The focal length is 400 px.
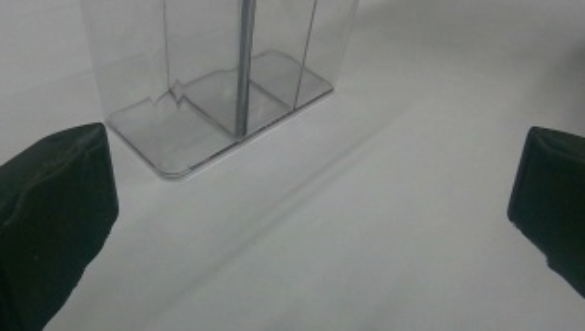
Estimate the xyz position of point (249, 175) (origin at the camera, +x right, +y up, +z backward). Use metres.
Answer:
(-0.021, -0.005, -0.197)

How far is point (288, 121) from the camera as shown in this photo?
0.23 meters

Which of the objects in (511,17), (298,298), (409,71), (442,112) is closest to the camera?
(298,298)

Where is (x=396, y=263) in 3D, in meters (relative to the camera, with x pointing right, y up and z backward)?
(0.044, -0.041, -0.173)

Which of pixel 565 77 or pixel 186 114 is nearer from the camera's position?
pixel 186 114

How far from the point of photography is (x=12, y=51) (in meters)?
0.24

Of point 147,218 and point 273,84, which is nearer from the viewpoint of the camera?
point 147,218

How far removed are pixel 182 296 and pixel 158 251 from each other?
22 mm

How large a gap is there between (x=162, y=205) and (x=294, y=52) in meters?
0.10

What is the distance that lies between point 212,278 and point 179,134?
0.06 meters

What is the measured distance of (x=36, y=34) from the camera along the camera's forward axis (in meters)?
0.26

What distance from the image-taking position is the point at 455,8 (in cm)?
39.5

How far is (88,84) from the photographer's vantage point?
230 mm

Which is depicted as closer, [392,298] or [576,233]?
[576,233]

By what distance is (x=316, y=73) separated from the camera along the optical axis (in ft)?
0.74

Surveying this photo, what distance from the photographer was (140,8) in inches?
5.21

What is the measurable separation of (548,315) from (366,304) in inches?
2.98

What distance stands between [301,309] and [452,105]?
181mm

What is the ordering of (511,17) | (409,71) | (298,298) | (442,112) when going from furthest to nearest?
(511,17) > (409,71) > (442,112) > (298,298)

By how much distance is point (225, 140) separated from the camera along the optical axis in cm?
19.6

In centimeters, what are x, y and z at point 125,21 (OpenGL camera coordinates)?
(-6.0, 5.2, -14.2)

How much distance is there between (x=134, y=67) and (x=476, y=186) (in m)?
0.18

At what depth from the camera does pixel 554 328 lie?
0.530ft
